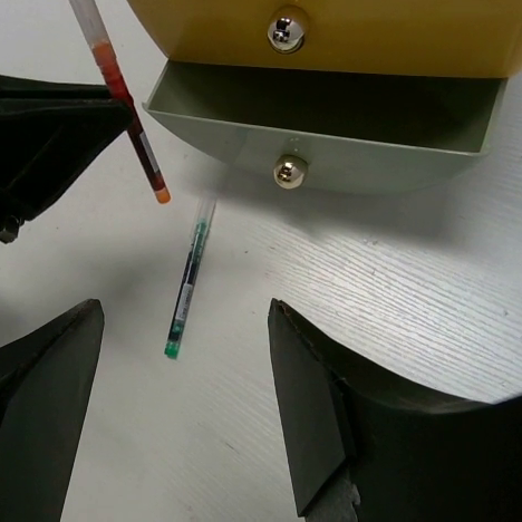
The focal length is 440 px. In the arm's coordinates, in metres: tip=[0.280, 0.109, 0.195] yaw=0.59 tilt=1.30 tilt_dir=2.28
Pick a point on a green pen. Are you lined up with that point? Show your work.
Green pen: at (185, 282)
Spot straight below the gripper: (297, 376)
Gap right in the image: about -0.084 m
Gap up in the image: about 0.078 m
Image right, in the arm's axes = (cos(yaw), sin(yaw)) = (cos(0.59), sin(0.59)) = (0.831, 0.556)
Image up, in the arm's axes = (-sin(yaw), cos(yaw)) = (-0.556, 0.831)
Move = gap right * image right + gap up * image up = -0.084 * (0.831, 0.556) + 0.078 * (-0.556, 0.831) = (-0.113, 0.018) m
New position = tip + move = (0.280, 0.109) + (-0.113, 0.018) = (0.167, 0.127) m
Distance to move = sqrt((-0.113)^2 + 0.018^2) = 0.114 m
Lined up (within 0.02 m)? 0.114 >= 0.02, so no
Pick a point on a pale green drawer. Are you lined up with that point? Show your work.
Pale green drawer: at (382, 165)
Spot straight below the gripper: (297, 376)
Gap right in the image: about 0.074 m
Gap up in the image: about 0.108 m
Image right, in the arm's axes = (cos(yaw), sin(yaw)) = (cos(0.59), sin(0.59)) = (0.831, 0.556)
Image up, in the arm's axes = (-sin(yaw), cos(yaw)) = (-0.556, 0.831)
Move = gap right * image right + gap up * image up = 0.074 * (0.831, 0.556) + 0.108 * (-0.556, 0.831) = (0.001, 0.131) m
New position = tip + move = (0.280, 0.109) + (0.001, 0.131) = (0.281, 0.240) m
Distance to move = sqrt(0.001^2 + 0.131^2) = 0.131 m
Lined up (within 0.02 m)? 0.131 >= 0.02, so no
